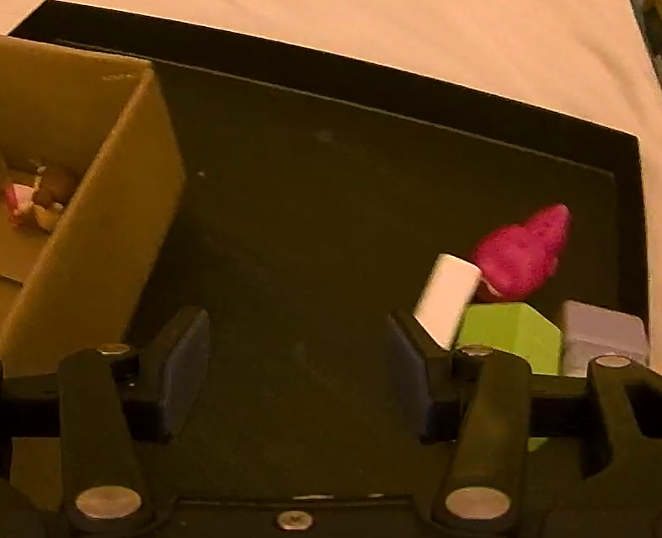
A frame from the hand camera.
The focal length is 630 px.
<question>Please verify whether the lens is less than 7in from the black tray seen at <320, 205>. Write 1 for yes and 0 for no.</question>
<answer>0</answer>
<question>Where along the depth axis is point <588, 2>, counting from the camera?</question>
<answer>18.6in.</answer>
<question>For the log: distance between the black tray seen at <320, 205> and the green block seen at <518, 336>?</question>
<answer>5.6in.</answer>
<question>Give me the range from the camera to the magenta toy seen at <522, 252>.</question>
<answer>11.7in.</answer>
<question>Please identify which of the white block seen at <446, 300> and the brown cardboard box seen at <109, 239> is nearest the camera.</question>
<answer>The brown cardboard box.</answer>
<question>Between point <21, 506> and the green block seen at <518, 336>, which is at greater depth?</question>
<answer>The green block seen at <518, 336>.</answer>
<question>The pale lilac block seen at <606, 332> vs point <434, 403>: how much deeper into the scene is the first?</question>
<answer>7.0in.</answer>
